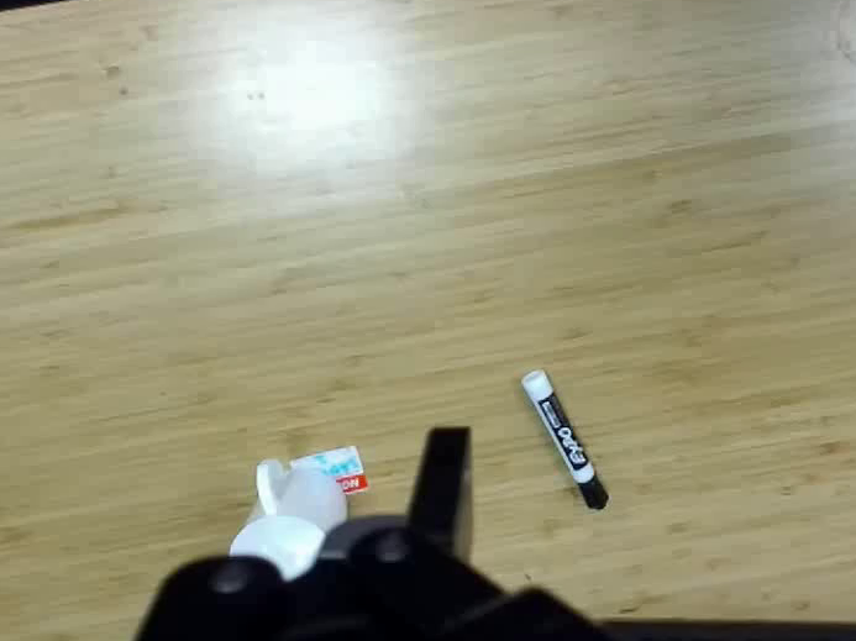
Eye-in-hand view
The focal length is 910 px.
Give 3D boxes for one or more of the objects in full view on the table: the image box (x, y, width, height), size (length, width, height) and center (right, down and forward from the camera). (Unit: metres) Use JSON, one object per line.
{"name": "black dry-erase marker", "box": [521, 369, 88, 141], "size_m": [0.114, 0.018, 0.033], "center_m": [0.102, 0.087, 0.657]}

